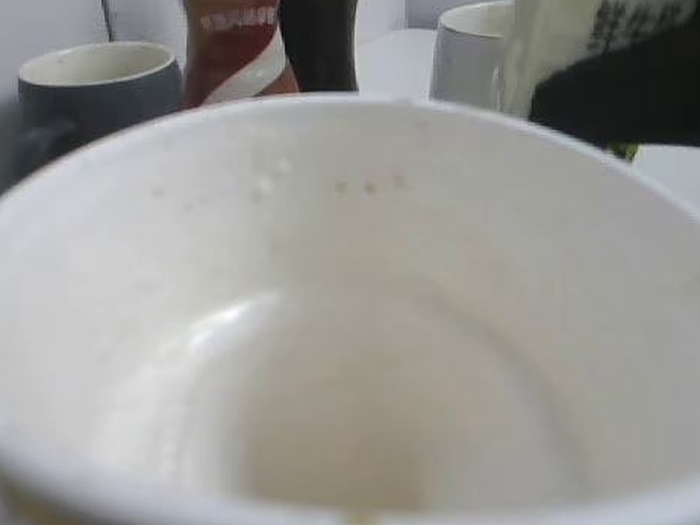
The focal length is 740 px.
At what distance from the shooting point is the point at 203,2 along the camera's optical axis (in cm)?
25.2

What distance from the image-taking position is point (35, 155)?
12.63 inches

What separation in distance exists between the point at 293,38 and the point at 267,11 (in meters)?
0.139

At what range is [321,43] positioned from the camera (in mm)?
399

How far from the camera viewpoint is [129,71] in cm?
38.7

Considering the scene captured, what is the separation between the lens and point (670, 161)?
42.6 centimetres

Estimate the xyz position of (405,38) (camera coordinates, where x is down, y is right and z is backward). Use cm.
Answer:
(-20.8, 5.1, -69.8)

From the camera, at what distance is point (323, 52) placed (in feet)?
1.319

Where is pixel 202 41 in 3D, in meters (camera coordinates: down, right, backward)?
(-0.077, -0.052, -0.259)

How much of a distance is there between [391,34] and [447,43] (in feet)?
1.142

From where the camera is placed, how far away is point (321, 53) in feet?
1.319

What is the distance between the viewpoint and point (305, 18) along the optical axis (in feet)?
1.280

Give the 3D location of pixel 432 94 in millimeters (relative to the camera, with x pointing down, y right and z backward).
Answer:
(-91, 44, -407)

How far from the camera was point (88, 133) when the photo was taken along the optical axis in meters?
0.332
